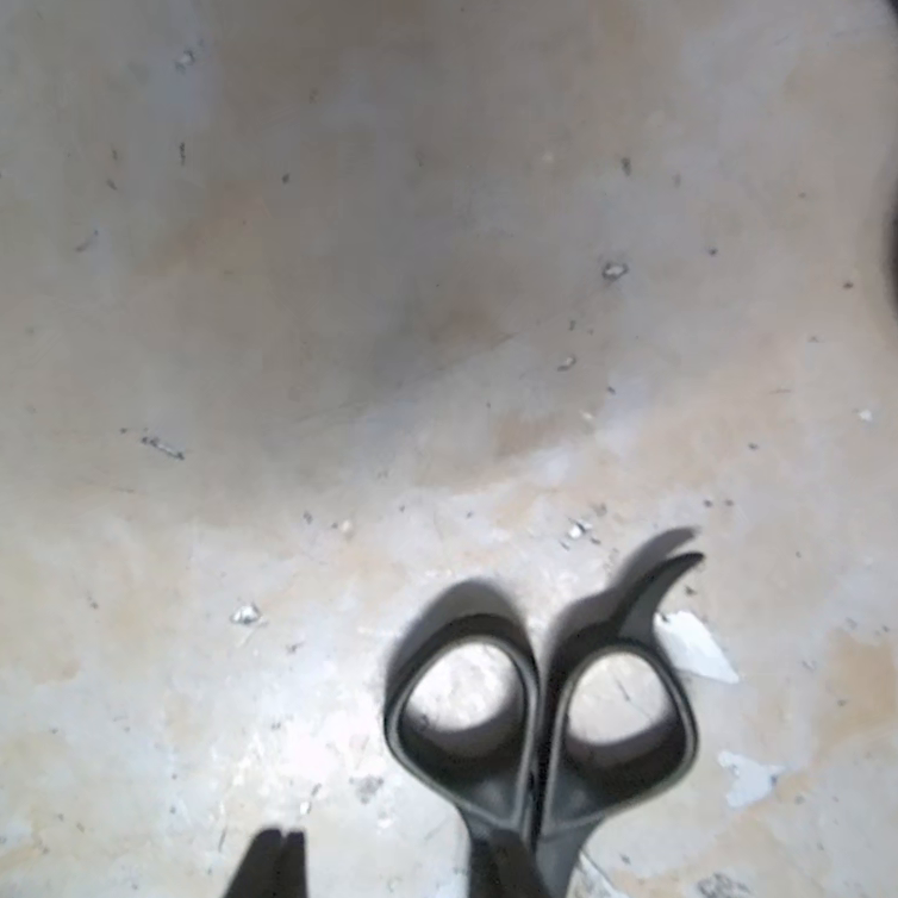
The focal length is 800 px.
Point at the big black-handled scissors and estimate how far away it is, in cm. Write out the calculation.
Pixel: (524, 781)
Opposite edges: (456, 808), (692, 553)
Apparent span = √((692 − 456)² + (808 − 553)²) = 347 px
Actual span ≈ 6.0 cm
Depth = focal length × actual span / apparent span = 800 × 6.0 / 347 = 13.8 cm
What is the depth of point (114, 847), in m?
0.16
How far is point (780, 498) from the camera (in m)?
0.13
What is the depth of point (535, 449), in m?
0.13
